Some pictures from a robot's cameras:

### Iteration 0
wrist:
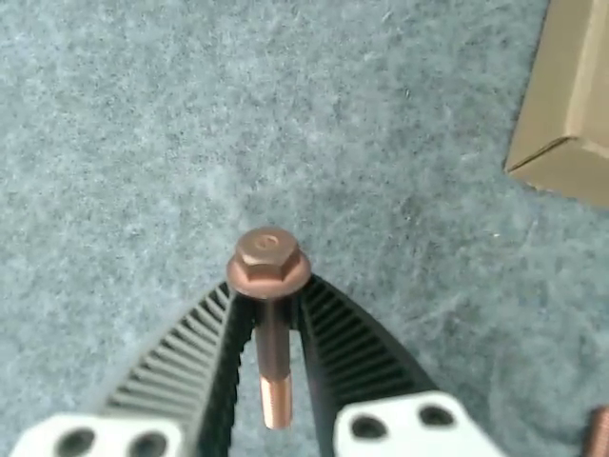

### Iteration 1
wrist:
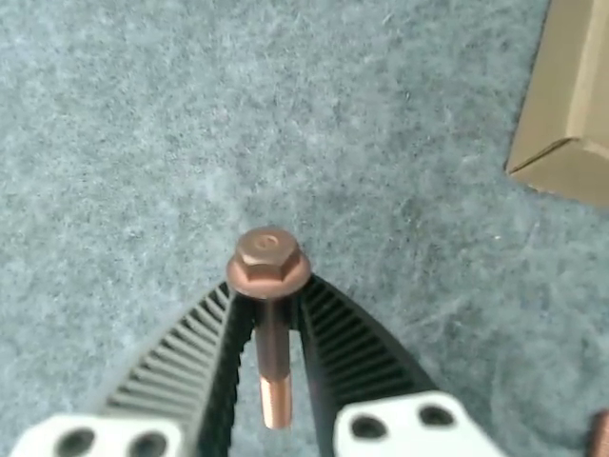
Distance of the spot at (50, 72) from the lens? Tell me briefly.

7.6 inches, roughly.

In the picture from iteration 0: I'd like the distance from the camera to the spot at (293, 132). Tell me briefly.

The camera is 7.3 inches from the spot at (293, 132).

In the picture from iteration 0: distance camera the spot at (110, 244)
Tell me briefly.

The camera is 7.1 inches from the spot at (110, 244).

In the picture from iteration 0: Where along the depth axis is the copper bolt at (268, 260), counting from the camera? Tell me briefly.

Around 4.2 inches.

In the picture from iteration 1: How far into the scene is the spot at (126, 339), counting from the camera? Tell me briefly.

The camera is 6.8 inches from the spot at (126, 339).

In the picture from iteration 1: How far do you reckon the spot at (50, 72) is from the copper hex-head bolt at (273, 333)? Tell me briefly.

Around 6.4 inches.

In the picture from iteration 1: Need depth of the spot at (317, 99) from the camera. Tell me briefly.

Maybe 7.4 inches.

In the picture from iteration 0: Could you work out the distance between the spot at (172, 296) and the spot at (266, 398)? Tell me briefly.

Roughly 2.5 inches in a straight line.

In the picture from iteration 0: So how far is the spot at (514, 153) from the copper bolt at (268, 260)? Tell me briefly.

That's roughly 4.8 inches.

